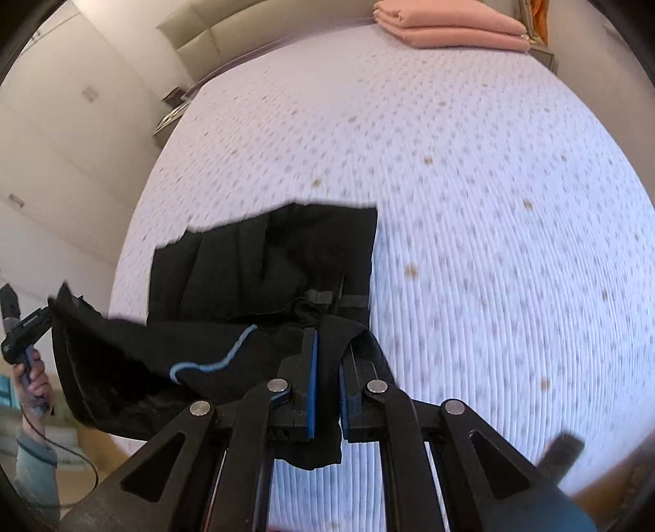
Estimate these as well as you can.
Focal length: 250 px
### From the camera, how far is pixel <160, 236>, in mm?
The depth is 565 millimetres.

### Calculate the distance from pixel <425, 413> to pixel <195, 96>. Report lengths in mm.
Estimated: 1697 millimetres.

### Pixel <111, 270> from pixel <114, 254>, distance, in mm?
They're about 102 millimetres apart.

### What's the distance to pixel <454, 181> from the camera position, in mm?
Maybe 367 millimetres.

